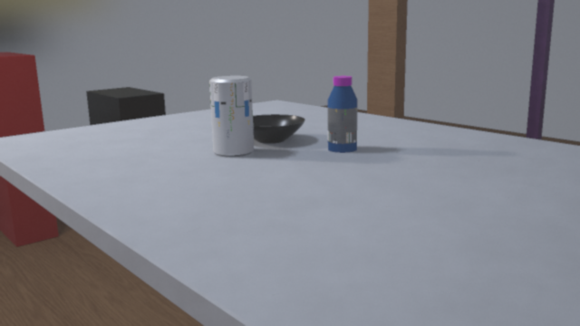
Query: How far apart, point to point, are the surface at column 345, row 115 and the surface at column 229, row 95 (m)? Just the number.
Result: 0.18
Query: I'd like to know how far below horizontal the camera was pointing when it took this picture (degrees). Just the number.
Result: 14
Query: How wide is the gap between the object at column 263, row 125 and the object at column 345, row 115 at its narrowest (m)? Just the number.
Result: 0.06
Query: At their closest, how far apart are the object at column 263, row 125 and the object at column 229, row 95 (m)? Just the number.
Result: 0.01
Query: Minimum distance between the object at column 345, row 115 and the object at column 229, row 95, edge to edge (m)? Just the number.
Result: 0.12
